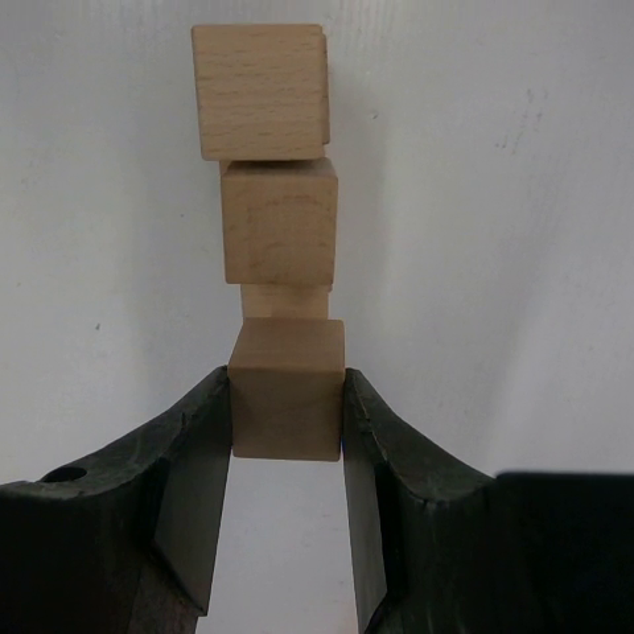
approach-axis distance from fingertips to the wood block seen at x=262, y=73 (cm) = 4
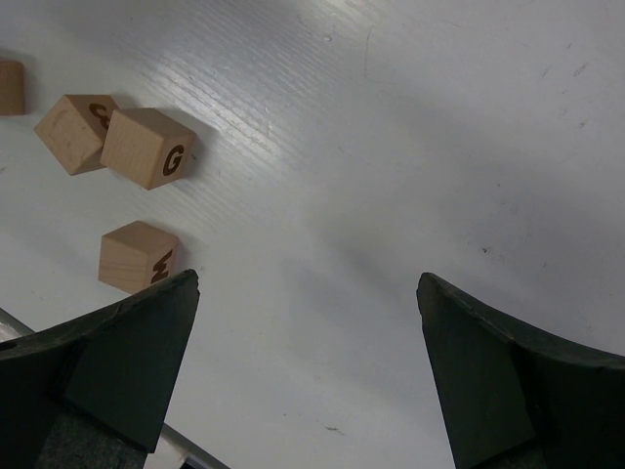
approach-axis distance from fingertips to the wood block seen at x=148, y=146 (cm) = 7
